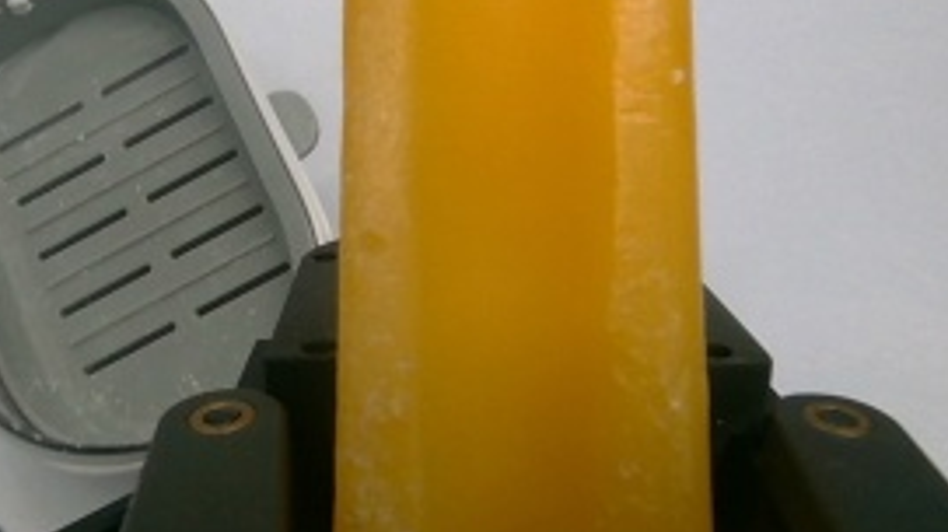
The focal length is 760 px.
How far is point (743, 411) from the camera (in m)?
0.084
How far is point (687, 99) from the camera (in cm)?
7.5
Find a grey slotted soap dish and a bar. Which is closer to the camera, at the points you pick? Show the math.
Grey slotted soap dish: pixel (89, 208), depth ≈ 19.1 cm
Bar: pixel (519, 162), depth ≈ 7.3 cm
Comparison: 7.3 < 19.1
Answer: bar
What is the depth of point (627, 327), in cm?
7.1
